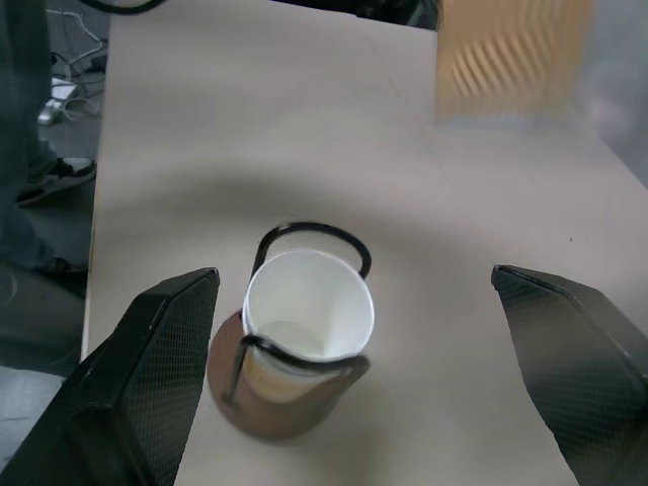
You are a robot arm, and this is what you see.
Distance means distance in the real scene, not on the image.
line length the spot at pixel (508, 270) to the spot at pixel (29, 319): 48.0 centimetres
point-to-point distance the spot at pixel (103, 167)–the spot at pixel (189, 361): 34.2 centimetres
Euclidean distance the spot at pixel (113, 91) to the spot at pixel (263, 433): 37.7 centimetres
